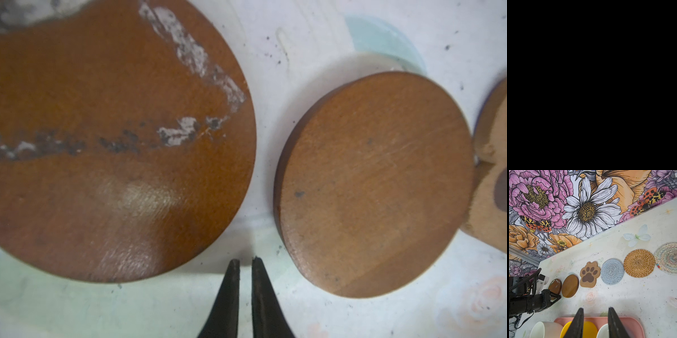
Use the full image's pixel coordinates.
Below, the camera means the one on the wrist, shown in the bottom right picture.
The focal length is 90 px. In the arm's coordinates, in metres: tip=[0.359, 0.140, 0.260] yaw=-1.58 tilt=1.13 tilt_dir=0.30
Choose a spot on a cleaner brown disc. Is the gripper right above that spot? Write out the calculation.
Cleaner brown disc: pixel (570, 285)
Going straight down, the gripper lands at: (640, 319)
Gap right in the picture ≈ -0.297 m
Gap up in the picture ≈ 0.142 m
Picture right, in the arm's axes = (cos(yaw), sin(yaw)) = (cos(-1.58), sin(-1.58)) = (-0.009, -1.000)
Picture up, in the arm's axes = (-sin(yaw), cos(yaw)) = (1.000, -0.009)
Move = gap right × picture right + gap up × picture up = -0.297 × (-0.009, -1.000) + 0.142 × (1.000, -0.009) = (0.145, 0.296) m
Goal = tip + move = (0.359, 0.140) + (0.145, 0.296) = (0.504, 0.436) m
Length of the move = √(0.145² + 0.296²) = 0.330 m
Lined up (within 0.02 m)? 0.330 ≥ 0.02, so no
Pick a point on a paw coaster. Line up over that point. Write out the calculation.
Paw coaster: pixel (590, 274)
Going straight down, the gripper lands at: (640, 319)
Gap right in the picture ≈ -0.181 m
Gap up in the picture ≈ 0.173 m
Picture right, in the arm's axes = (cos(yaw), sin(yaw)) = (cos(-1.58), sin(-1.58)) = (-0.009, -1.000)
Picture up, in the arm's axes = (-sin(yaw), cos(yaw)) = (1.000, -0.009)
Move = gap right × picture right + gap up × picture up = -0.181 × (-0.009, -1.000) + 0.173 × (1.000, -0.009) = (0.175, 0.179) m
Goal = tip + move = (0.359, 0.140) + (0.175, 0.179) = (0.534, 0.319) m
Length of the move = √(0.175² + 0.179²) = 0.250 m
Lined up before moving (within 0.02 m)? 0.250 ≥ 0.02, so no
